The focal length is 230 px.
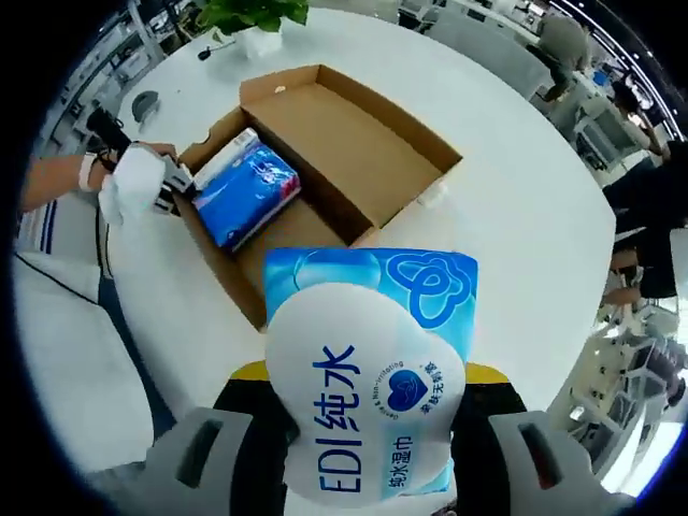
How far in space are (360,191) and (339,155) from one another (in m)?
0.066

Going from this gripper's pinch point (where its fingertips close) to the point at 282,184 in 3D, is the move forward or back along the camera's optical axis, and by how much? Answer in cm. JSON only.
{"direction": "forward", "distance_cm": 13.0}

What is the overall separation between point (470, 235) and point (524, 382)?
10.62 inches

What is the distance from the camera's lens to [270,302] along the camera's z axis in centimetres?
7.6

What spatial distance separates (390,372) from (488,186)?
1.312 ft

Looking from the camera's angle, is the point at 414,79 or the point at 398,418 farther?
the point at 414,79

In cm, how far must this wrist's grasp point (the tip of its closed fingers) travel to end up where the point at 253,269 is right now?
22.5

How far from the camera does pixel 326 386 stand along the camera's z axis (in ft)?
0.219

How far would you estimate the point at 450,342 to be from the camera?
72mm

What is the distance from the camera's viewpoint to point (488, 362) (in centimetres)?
27.6

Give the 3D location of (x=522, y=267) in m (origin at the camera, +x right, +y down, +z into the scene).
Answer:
(0.279, 0.008, 0.313)

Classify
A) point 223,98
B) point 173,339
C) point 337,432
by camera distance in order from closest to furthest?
point 337,432
point 173,339
point 223,98

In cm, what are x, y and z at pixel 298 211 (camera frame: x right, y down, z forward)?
(-8.7, -7.3, 31.1)

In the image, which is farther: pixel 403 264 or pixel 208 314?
pixel 208 314

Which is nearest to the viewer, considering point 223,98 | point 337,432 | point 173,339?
point 337,432

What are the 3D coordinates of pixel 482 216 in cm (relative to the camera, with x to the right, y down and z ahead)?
(20.4, -7.6, 33.1)

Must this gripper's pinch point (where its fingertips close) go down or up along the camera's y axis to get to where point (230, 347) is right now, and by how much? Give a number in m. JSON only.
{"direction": "down", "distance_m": 0.068}

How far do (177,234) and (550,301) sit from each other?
0.689 m

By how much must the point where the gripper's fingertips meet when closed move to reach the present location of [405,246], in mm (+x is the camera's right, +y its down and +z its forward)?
(55, -78, 187)

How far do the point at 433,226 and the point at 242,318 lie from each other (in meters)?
0.311

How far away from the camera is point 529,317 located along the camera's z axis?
0.292 metres

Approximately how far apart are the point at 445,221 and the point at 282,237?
0.242 meters

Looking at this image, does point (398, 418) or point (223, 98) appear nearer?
point (398, 418)

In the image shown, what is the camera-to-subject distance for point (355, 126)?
30.3cm

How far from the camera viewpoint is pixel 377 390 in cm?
6.6

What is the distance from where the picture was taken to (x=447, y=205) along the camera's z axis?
33.3 cm

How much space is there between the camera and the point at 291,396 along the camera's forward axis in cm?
6.7
